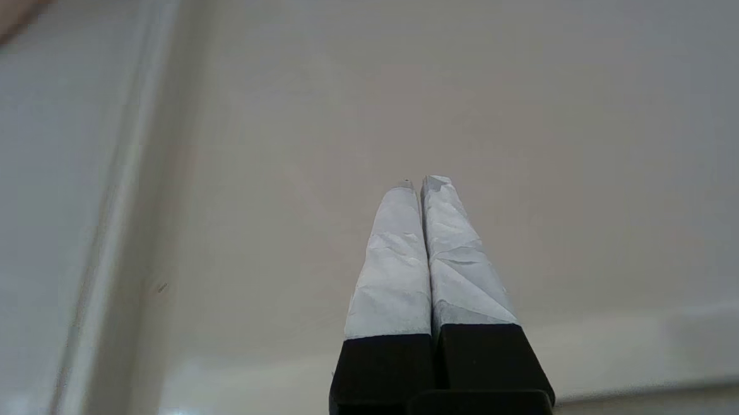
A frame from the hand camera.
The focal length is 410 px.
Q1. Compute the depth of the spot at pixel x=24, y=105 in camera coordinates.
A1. Estimated at 0.386 metres.

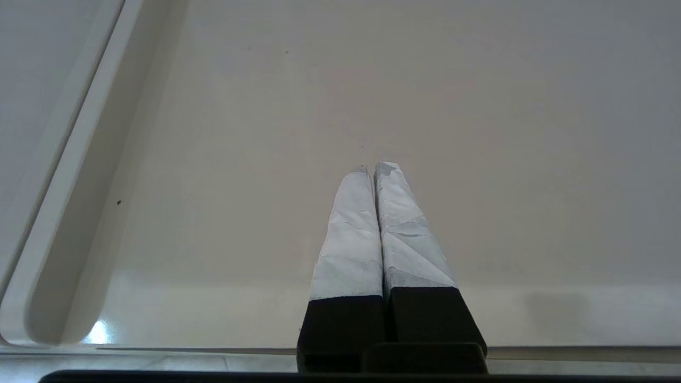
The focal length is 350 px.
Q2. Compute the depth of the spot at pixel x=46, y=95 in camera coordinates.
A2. Estimated at 0.274 metres.

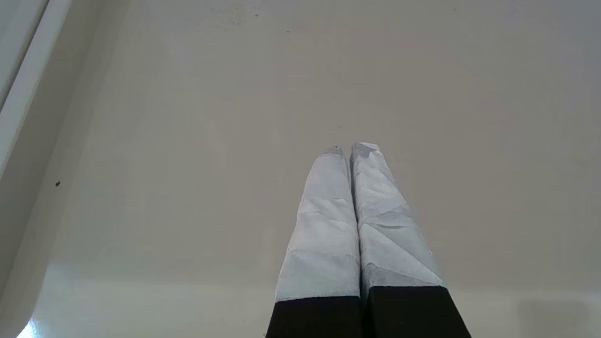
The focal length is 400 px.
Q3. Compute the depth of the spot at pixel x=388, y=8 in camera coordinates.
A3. Estimated at 0.280 metres.

